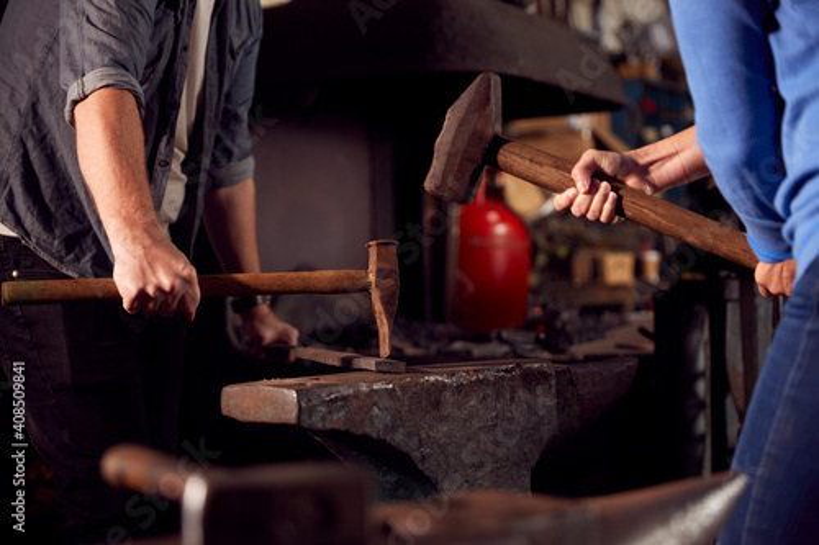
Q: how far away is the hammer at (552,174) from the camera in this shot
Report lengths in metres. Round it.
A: 1.4
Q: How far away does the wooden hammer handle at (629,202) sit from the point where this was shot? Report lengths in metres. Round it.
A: 1.4
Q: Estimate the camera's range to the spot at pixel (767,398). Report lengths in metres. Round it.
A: 1.1
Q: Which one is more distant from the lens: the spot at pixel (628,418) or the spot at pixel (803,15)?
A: spot at pixel (628,418)
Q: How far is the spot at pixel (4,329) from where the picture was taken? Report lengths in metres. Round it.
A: 1.4
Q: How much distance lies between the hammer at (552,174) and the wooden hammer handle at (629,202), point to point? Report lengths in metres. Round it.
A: 0.1
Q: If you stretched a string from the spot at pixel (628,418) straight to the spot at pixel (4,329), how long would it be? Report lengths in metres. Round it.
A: 1.0
